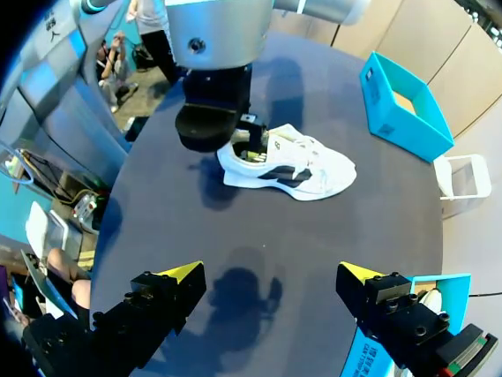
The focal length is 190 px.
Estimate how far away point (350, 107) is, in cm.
51.5
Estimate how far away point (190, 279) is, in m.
0.09
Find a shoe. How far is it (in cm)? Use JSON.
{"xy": [295, 169], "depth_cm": 32.6}
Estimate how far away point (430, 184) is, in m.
0.47
